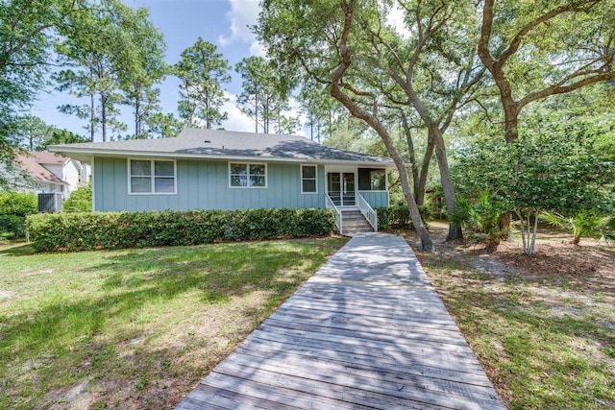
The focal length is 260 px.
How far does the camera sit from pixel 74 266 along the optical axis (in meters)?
5.99

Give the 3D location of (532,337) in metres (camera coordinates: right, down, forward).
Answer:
(2.44, 1.44, 2.78)

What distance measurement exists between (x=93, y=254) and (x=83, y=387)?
21.9 ft

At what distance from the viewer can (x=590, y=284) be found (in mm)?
4500

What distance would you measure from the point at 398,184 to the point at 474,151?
1547cm

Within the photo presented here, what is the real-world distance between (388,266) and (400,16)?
1047cm

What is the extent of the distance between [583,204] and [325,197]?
8.57m

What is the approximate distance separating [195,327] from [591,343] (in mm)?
4353

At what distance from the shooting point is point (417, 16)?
895cm

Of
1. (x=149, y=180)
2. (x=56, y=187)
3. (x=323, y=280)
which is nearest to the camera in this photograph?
(x=323, y=280)

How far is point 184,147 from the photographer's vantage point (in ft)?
34.4

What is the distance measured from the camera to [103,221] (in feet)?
26.4

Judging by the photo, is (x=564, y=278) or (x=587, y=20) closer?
(x=564, y=278)

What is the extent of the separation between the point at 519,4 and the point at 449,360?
436 inches

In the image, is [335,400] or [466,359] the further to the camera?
[466,359]

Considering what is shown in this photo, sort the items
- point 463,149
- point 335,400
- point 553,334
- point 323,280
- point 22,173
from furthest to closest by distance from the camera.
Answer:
point 22,173, point 463,149, point 323,280, point 553,334, point 335,400

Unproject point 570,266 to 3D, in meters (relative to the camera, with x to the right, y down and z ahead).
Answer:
(5.56, 1.30, 5.41)

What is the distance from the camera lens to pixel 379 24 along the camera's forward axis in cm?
970

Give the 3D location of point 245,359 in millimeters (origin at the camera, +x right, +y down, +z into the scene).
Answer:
(-565, 1410, 2334)

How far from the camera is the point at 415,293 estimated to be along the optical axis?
3984mm

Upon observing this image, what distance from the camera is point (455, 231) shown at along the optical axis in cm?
886

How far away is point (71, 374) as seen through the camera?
2.28 m
